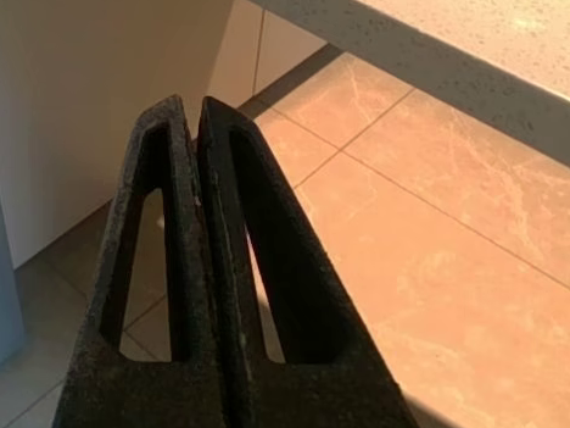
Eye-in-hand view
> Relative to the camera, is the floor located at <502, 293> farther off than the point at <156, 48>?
yes
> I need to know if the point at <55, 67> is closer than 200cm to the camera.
yes
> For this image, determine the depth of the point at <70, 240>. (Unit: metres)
1.38m
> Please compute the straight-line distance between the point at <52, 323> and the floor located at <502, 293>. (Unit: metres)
0.76m
